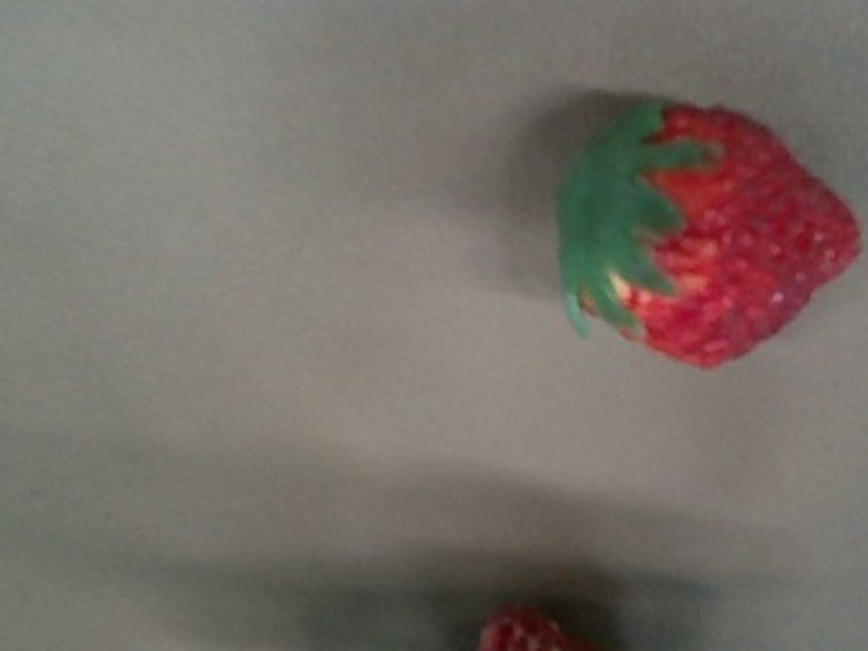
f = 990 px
How much is the width of the strawberry @ (703, 238)?
Answer:
Maybe 3.0 centimetres.
depth of the strawberry @ (703, 238)
Answer:
Roughly 10.8 centimetres from the viewpoint.
